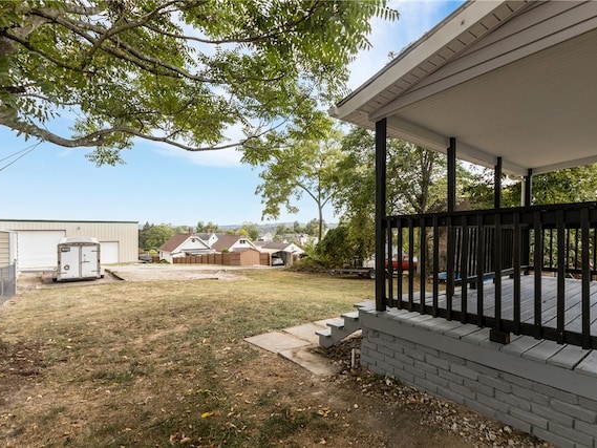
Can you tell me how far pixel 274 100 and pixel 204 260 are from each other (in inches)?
979

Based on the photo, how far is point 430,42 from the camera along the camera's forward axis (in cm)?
271

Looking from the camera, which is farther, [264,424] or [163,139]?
[163,139]

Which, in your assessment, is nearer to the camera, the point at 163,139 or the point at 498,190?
the point at 498,190

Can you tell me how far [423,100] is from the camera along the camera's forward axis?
3271mm

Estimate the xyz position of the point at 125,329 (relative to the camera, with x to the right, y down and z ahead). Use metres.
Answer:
(-2.86, 1.76, 5.21)

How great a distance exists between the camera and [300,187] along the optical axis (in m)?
20.1

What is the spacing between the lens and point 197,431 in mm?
2459

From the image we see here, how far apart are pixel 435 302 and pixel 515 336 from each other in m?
0.71

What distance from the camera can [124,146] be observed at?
7.30 meters

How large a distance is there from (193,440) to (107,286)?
923cm

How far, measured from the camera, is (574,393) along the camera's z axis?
200cm

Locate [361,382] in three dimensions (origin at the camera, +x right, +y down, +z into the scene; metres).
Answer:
(0.66, 1.65, 3.17)

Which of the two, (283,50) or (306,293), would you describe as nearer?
(283,50)

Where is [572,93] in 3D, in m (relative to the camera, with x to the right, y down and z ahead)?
(2.86, -1.36, 3.08)

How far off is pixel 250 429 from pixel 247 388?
2.20 ft

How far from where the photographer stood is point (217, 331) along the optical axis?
16.5 feet

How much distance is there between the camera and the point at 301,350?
160 inches

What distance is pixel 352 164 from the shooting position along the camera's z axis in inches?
521

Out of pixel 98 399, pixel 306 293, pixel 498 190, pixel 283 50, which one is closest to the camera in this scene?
pixel 98 399

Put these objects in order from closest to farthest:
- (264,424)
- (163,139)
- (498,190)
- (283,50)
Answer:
(264,424) → (283,50) → (498,190) → (163,139)

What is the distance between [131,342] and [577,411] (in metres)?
5.06

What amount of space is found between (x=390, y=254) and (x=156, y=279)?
1055 cm
